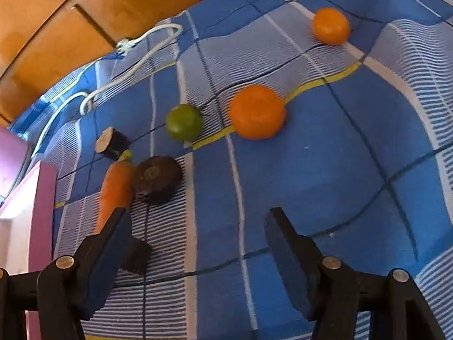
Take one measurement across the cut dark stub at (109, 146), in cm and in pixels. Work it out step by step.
Physical size ≈ 3.3 cm
Edge pixels: (103, 156), (121, 132)
Size in the image = √((121 − 103)² + (156 − 132)²) = 30 px
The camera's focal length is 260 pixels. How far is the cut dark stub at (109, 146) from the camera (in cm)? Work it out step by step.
Distance from the camera = focal length × physical size / size in the image = 260 × 3.3 / 30 = 28.6 cm
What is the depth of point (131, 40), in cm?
44.6
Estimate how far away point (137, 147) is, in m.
0.27
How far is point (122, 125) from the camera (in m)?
0.31
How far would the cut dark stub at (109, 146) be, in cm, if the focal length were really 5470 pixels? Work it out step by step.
Distance from the camera = focal length × physical size / size in the image = 5470 × 3.3 / 30 = 601.7 cm
